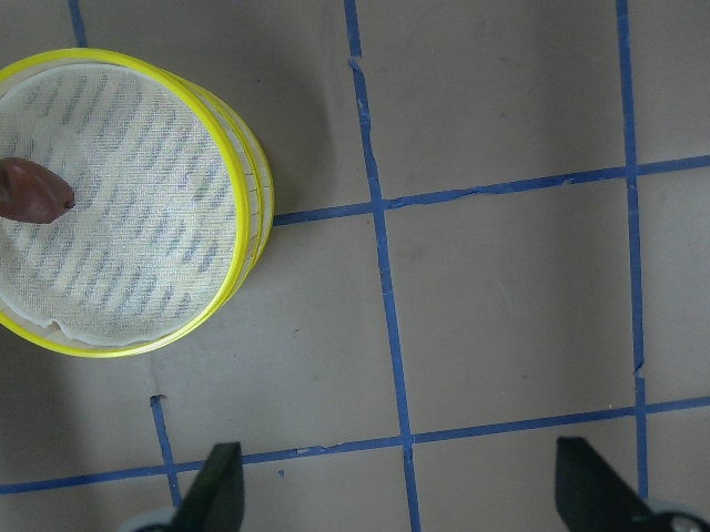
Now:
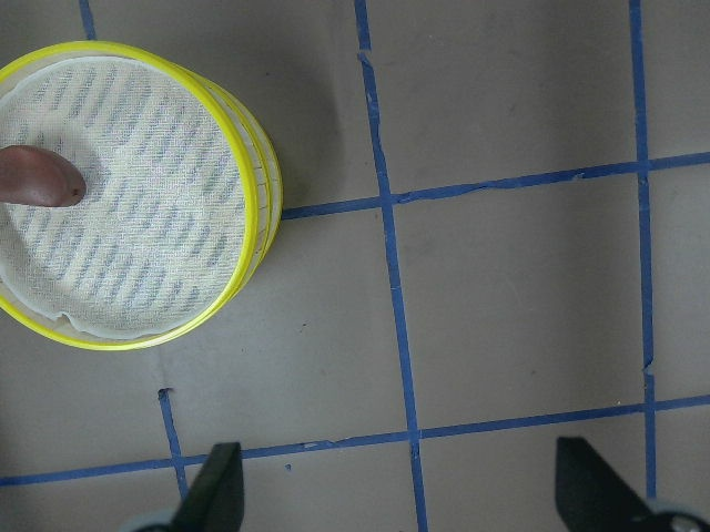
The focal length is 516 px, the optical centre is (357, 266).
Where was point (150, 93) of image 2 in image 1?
[141, 100]
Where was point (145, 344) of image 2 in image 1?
[137, 350]
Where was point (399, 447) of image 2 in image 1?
[392, 452]
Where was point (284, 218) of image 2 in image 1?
[276, 224]
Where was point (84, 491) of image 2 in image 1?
[76, 499]
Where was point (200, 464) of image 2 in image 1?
[193, 470]
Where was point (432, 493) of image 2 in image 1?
[425, 498]
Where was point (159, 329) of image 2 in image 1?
[150, 336]
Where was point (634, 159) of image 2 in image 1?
[622, 164]
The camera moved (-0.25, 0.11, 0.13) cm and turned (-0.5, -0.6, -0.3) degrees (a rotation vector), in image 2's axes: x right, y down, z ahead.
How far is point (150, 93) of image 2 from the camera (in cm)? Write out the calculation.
Same point in image 1: (141, 100)
Lens distortion: small
Corrected for the turn = (141, 100) rotated by (0.5, 0.6, 0.3) degrees = (148, 95)
Shift in x = 148 − 150 = -2 px, too small to triangulate
Estimated depth ≈ 37.7 cm
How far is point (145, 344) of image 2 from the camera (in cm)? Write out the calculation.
Same point in image 1: (137, 350)
Lens distortion: small
Corrected for the turn = (137, 350) rotated by (0.5, 0.6, 0.3) degrees = (143, 344)
Shift in x = 143 − 145 = -2 px, too small to triangulate
Estimated depth ≈ 36.0 cm
